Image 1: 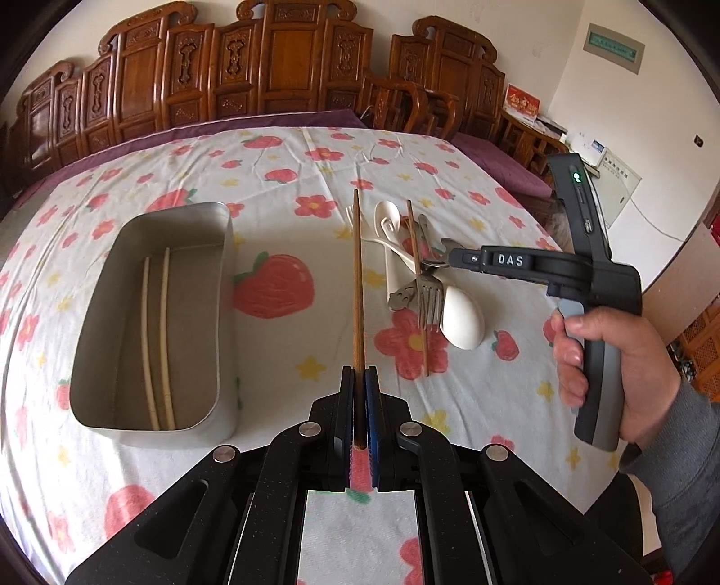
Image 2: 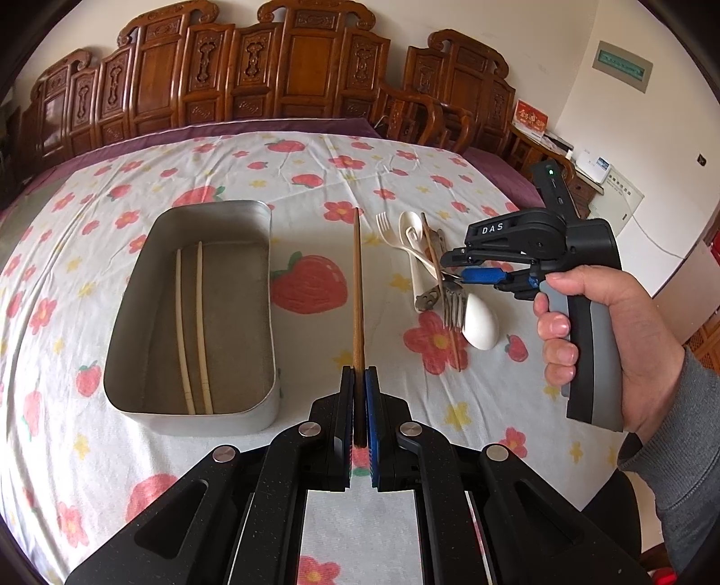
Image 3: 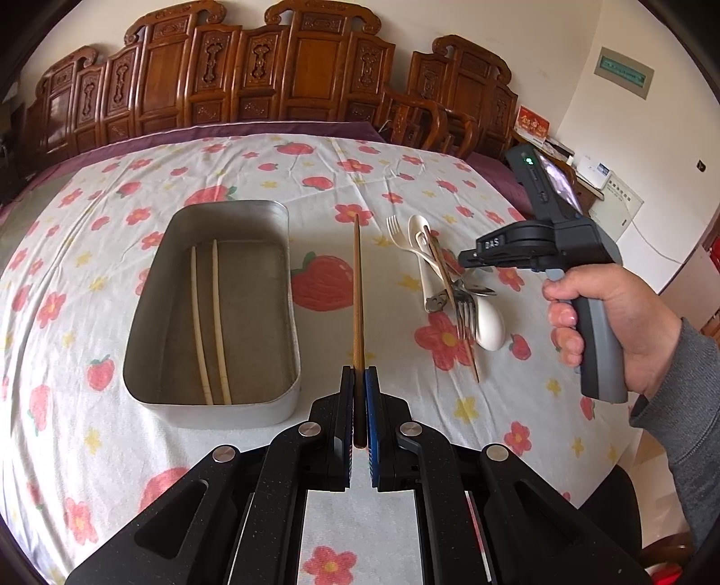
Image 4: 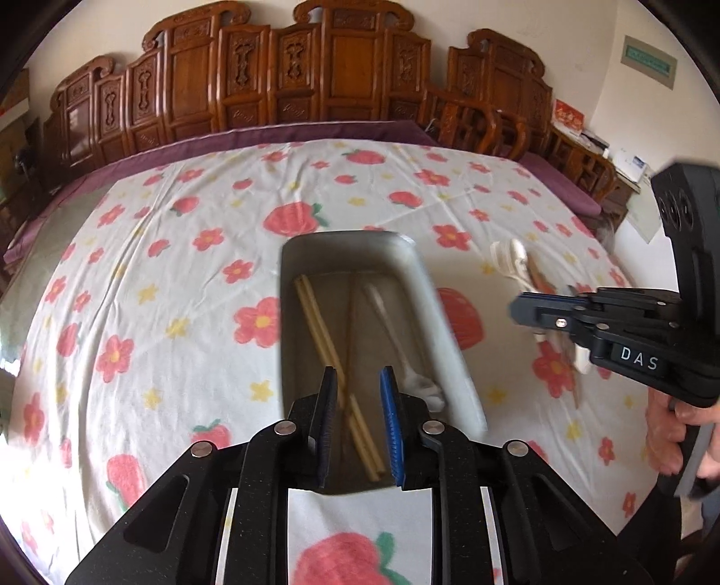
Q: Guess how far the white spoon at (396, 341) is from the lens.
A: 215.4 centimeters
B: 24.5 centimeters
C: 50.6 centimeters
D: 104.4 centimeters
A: B: 24.5 centimeters
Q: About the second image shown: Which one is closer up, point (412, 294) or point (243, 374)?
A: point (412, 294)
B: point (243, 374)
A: B: point (243, 374)
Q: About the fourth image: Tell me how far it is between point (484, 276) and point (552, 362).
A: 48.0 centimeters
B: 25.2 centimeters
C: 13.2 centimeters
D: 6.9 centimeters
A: C: 13.2 centimeters
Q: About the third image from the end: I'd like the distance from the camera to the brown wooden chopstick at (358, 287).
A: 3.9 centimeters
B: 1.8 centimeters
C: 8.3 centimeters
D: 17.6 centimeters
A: D: 17.6 centimeters
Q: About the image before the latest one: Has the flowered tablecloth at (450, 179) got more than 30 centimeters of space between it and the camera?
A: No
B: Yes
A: B: Yes
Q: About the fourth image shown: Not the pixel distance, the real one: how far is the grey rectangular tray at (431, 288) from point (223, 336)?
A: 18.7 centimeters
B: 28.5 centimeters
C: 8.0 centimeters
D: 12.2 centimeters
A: A: 18.7 centimeters
